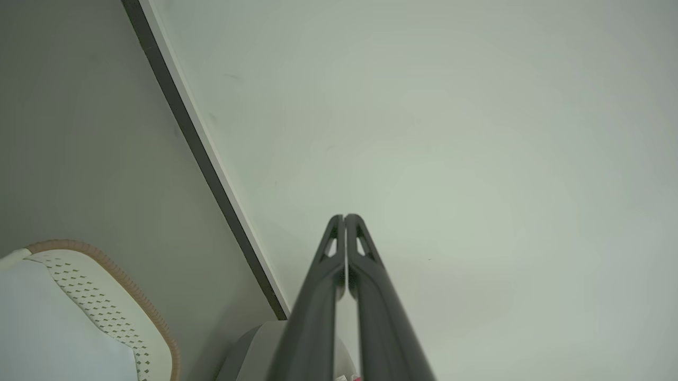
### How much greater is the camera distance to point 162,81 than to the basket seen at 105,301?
around 25.4 cm

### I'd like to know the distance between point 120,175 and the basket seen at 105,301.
around 26.2 cm

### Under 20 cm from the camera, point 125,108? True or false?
false

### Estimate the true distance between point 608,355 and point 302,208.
around 125.0 cm

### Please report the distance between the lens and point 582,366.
around 94.0 cm

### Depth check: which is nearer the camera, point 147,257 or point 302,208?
point 147,257

